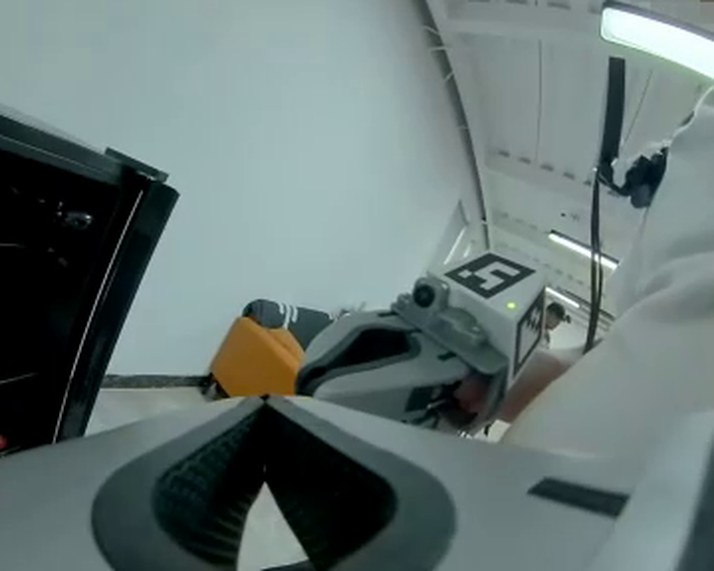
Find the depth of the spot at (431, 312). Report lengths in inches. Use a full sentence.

The distance between the lens and the spot at (431, 312) is 9.1 in.

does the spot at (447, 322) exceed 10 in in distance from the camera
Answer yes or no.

no

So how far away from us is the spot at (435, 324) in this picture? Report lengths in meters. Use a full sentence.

The depth of the spot at (435, 324) is 0.227 m.

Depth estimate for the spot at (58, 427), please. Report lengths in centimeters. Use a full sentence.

The depth of the spot at (58, 427) is 36.2 cm.

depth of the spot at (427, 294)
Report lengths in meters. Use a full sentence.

The spot at (427, 294) lies at roughly 0.236 m from the camera.

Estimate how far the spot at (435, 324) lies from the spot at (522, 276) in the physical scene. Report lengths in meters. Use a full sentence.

The vector from the spot at (522, 276) to the spot at (435, 324) has a length of 0.081 m.

